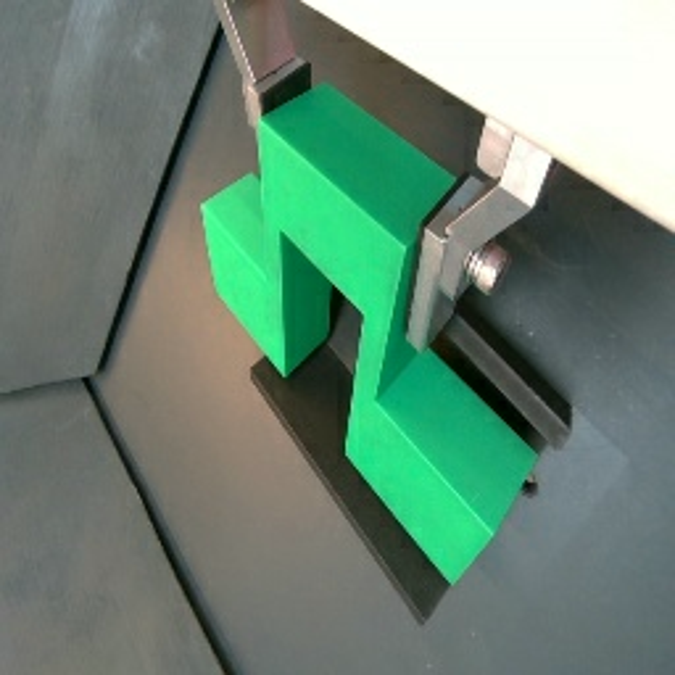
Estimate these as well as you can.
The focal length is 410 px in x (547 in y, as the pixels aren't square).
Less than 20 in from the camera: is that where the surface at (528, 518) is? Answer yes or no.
yes
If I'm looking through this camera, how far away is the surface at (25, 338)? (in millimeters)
324 mm, roughly.
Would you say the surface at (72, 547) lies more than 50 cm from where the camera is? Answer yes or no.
no
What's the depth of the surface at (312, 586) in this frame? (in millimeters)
Looks like 240 mm.
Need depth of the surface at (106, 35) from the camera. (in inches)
Roughly 10.3 in from the viewpoint.
